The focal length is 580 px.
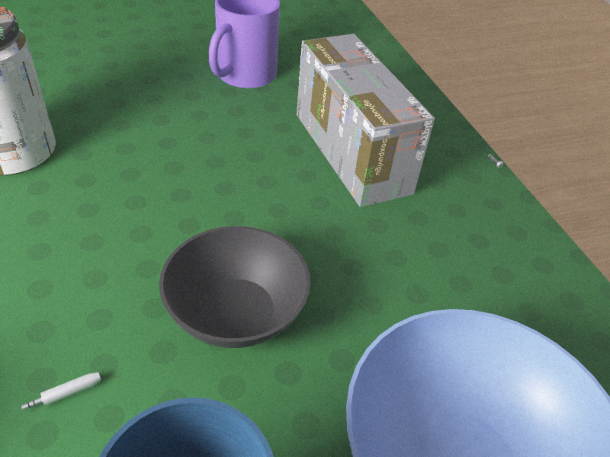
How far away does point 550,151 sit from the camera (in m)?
2.08

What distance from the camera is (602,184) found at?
1.97m

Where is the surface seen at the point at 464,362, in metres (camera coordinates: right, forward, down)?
(0.121, 0.437, 0.102)

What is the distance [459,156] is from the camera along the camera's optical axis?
655 mm

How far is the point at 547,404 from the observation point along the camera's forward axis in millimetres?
415

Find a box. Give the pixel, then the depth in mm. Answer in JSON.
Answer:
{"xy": [362, 119], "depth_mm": 532}

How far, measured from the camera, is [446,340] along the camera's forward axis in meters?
0.43

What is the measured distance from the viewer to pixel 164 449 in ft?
1.06

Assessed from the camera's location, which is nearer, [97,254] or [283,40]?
[97,254]

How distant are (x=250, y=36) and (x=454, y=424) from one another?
480 millimetres

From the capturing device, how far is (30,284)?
1.593ft

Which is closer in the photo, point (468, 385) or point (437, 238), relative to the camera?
point (468, 385)

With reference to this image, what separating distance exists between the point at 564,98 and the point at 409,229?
2.09 meters

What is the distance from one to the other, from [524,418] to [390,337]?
115mm

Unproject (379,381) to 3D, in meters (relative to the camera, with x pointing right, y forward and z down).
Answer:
(0.053, 0.412, 0.109)

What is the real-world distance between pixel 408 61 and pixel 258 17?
24.0 cm

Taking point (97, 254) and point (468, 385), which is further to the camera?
point (97, 254)

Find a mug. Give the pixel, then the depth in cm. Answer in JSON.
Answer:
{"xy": [245, 42], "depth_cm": 68.1}

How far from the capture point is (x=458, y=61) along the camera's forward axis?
2502 mm
